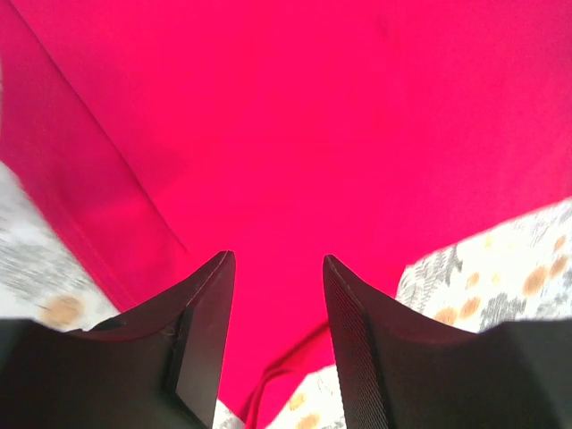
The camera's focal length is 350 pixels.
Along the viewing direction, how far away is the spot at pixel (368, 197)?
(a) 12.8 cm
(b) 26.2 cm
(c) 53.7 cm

(b)

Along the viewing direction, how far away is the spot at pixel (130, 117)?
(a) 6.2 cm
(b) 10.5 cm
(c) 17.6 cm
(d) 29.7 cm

(c)

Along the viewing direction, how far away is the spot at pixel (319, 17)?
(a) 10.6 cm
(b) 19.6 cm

(b)

